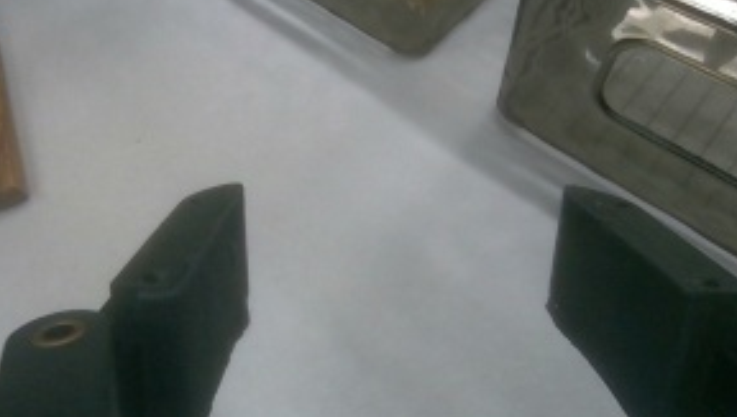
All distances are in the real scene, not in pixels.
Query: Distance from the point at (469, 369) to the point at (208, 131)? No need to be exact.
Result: About 132 mm.
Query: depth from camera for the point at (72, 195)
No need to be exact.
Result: About 206 mm from the camera.
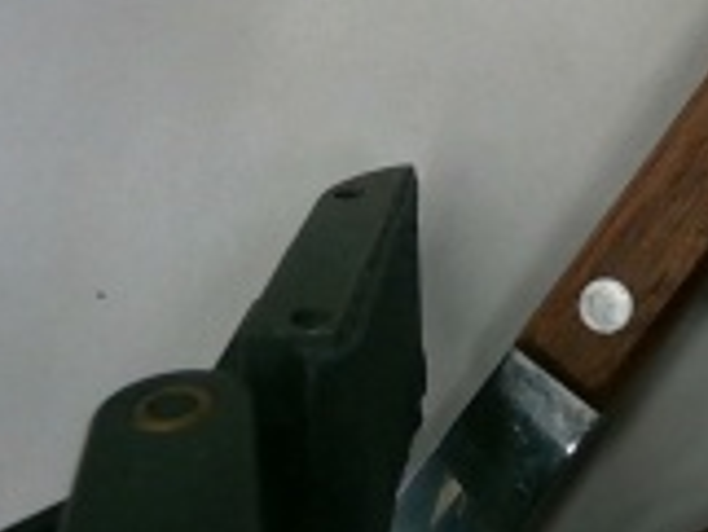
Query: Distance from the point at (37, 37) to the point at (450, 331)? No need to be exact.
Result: About 62 mm.
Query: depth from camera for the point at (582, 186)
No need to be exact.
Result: About 113 mm from the camera.
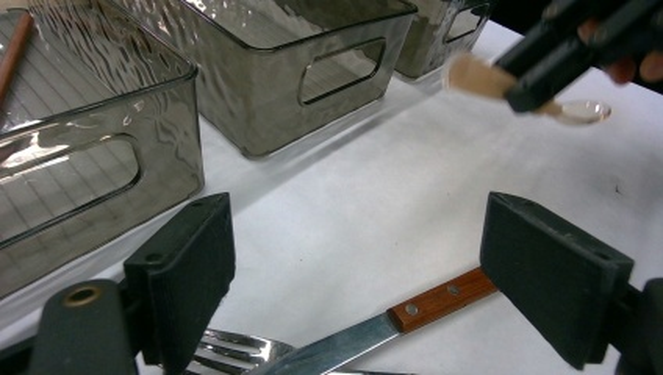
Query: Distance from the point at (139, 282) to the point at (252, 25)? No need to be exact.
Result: About 339 mm.
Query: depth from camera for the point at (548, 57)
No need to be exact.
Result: About 175 mm from the camera.
